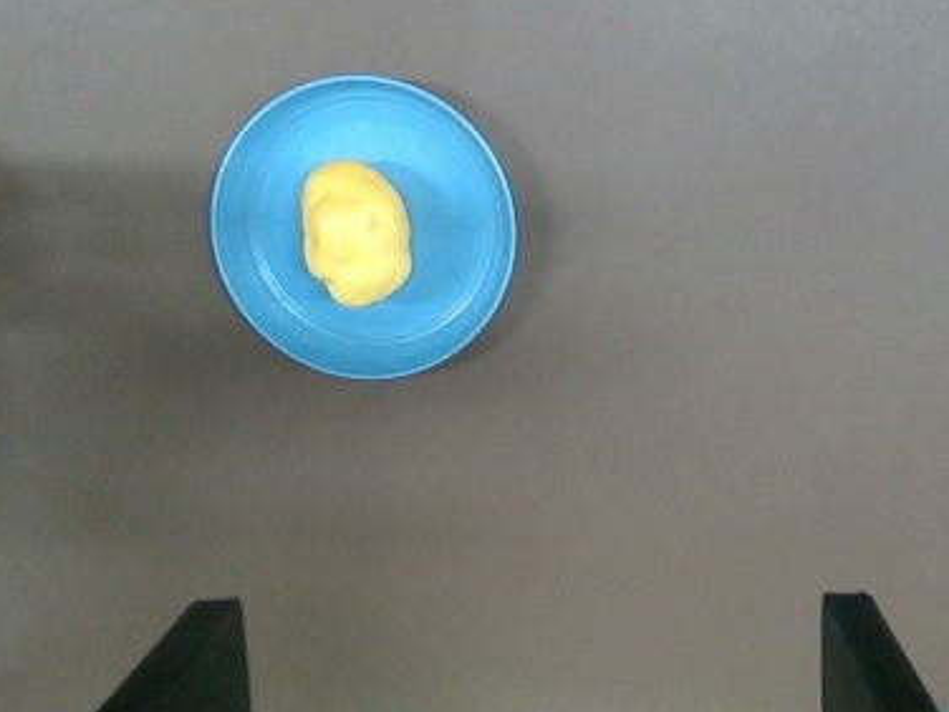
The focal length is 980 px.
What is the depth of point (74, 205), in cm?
65.3
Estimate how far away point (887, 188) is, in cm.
62.9
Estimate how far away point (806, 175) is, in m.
0.630
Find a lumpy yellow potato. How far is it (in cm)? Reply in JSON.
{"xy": [354, 215], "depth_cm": 59.0}
